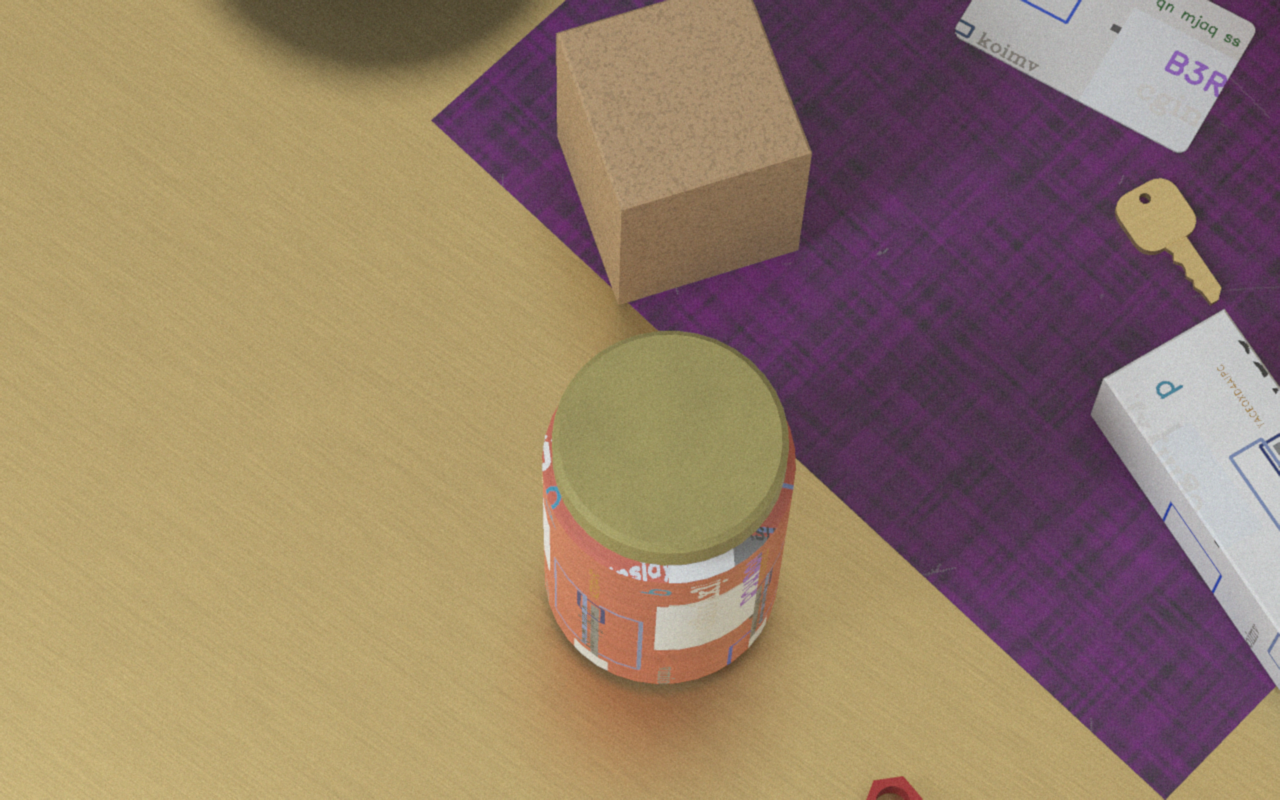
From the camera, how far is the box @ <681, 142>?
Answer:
I'd say 116.5 cm.
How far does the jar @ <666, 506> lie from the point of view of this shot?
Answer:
Close to 107.3 cm.
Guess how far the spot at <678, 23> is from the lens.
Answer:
The depth is 118.0 cm.
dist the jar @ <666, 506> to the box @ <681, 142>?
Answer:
My estimate is 14.2 cm.
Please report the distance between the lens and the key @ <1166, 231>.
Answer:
I'd say 123.8 cm.
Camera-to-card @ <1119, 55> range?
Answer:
It's roughly 126.3 cm from the lens.
